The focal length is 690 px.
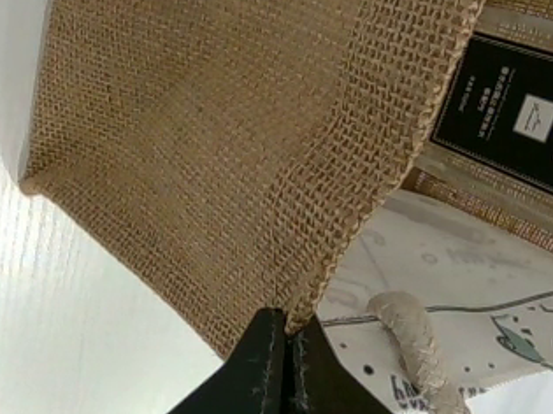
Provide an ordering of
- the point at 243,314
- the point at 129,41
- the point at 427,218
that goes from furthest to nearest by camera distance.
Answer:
1. the point at 427,218
2. the point at 129,41
3. the point at 243,314

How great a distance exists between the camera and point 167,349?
318mm

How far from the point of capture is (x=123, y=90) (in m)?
0.196

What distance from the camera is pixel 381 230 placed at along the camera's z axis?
0.782ft

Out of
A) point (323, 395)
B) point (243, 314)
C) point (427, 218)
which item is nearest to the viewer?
point (323, 395)

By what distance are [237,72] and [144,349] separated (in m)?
0.186

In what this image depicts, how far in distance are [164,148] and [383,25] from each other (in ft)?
0.244

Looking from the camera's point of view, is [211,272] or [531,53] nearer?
[211,272]

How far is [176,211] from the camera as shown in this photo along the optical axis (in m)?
0.169

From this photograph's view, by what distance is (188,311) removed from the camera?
16.2cm

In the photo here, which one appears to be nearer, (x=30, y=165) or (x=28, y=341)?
(x=30, y=165)

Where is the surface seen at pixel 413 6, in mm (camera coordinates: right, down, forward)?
(23, -34, 118)

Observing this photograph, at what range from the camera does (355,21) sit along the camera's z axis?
0.423 ft

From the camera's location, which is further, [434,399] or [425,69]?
[434,399]

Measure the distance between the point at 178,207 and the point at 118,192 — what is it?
30mm

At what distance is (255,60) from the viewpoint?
154mm

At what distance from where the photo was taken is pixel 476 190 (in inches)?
11.10

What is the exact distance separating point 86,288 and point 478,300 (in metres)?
0.155

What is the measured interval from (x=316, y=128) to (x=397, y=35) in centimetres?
2.4

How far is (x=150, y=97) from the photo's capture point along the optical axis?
18.7 cm

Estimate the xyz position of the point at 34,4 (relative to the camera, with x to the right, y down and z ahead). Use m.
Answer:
(-0.077, -0.065, 0.221)

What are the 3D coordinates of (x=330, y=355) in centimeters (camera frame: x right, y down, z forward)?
(0.9, 2.4, 11.0)

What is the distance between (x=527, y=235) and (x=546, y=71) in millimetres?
64
